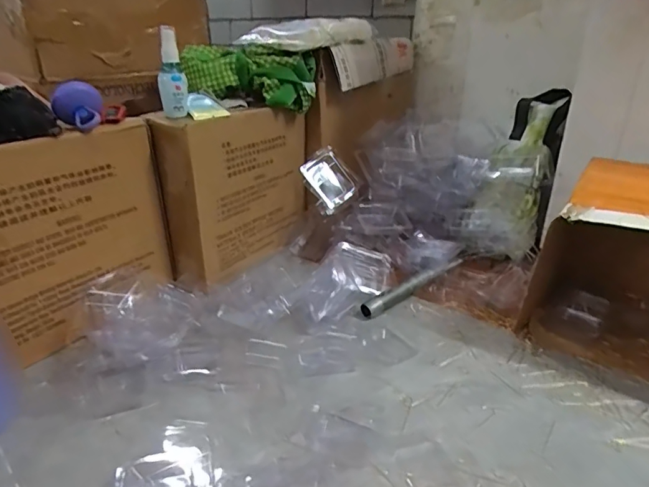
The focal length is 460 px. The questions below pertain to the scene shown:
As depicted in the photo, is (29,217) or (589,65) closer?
(29,217)

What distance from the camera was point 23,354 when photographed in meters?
0.587

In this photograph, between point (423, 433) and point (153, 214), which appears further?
point (153, 214)

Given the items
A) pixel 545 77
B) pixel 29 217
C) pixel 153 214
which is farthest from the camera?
pixel 545 77

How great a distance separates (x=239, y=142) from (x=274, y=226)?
0.195m

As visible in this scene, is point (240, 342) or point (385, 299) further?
point (385, 299)

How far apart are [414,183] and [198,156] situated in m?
0.419

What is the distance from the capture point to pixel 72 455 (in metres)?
0.471

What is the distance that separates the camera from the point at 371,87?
0.916 metres

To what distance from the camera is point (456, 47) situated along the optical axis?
99.5 cm

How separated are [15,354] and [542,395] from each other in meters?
0.655

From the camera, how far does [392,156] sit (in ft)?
2.766

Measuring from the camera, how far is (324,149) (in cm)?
86.8

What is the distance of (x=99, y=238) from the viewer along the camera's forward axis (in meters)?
0.639

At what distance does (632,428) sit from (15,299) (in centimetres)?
72.9

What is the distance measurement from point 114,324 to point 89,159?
21.6 centimetres

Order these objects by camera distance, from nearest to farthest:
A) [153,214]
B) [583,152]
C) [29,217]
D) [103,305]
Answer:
[29,217]
[103,305]
[153,214]
[583,152]

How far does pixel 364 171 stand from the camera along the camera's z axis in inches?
35.61

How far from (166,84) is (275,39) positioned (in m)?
0.213

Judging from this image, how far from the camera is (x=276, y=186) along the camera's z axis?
0.832 meters

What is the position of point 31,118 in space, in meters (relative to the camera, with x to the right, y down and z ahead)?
(-0.349, -0.149, 0.546)

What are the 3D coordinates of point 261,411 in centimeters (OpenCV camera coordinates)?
(-7.1, 19.0, 51.8)

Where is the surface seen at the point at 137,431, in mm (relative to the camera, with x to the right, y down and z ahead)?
(-202, 204, 495)
